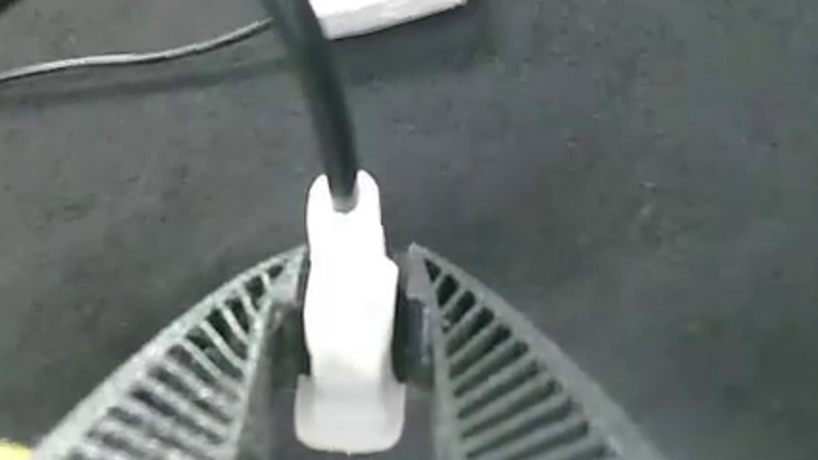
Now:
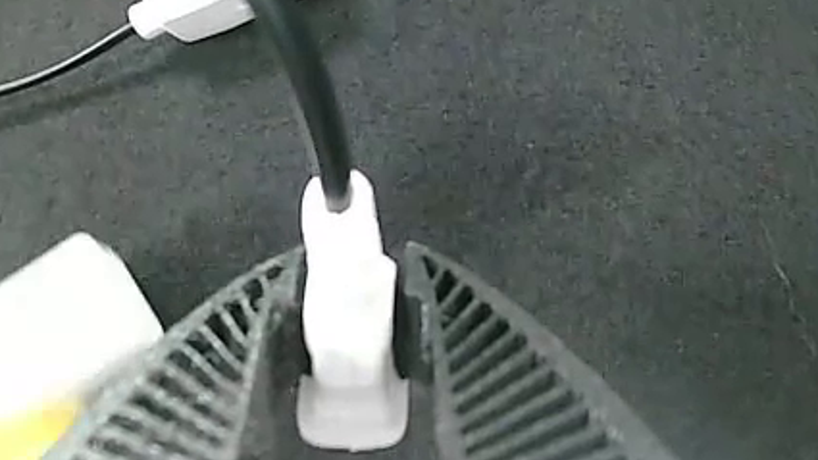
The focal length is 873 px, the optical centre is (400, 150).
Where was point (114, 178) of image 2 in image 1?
[245, 156]
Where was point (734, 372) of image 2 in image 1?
out of view
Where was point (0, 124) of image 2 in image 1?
[143, 90]
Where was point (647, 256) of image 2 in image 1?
[755, 309]
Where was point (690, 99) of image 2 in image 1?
[814, 162]
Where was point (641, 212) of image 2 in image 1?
[754, 265]
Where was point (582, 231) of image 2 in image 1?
[692, 275]
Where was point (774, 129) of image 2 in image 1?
out of view
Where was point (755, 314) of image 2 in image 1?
out of view
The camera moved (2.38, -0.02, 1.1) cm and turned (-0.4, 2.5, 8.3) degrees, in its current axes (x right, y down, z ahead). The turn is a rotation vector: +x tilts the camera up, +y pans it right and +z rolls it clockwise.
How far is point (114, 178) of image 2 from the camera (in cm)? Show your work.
In image 1: (245, 156)
Lens distortion: small
Corrected for the turn = (245, 156) rotated by (0.4, -2.5, -8.3) degrees = (208, 175)
Disparity in x = 208 - 114 = 94 px
Pixels from centre = 208 - 400 = -192 px
Depth = (focal length * move right - pixels from centre * move ahead) / disparity = (873 * 2.38 - (-192) * 1.1) / 94 = (2077.74 - (-211.2)) / 94 = 2288.94 / 94 = 24.4 cm
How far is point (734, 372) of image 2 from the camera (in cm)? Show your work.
In image 1: out of view, so can't triangulate
Depth by eye ~ 20.1 cm
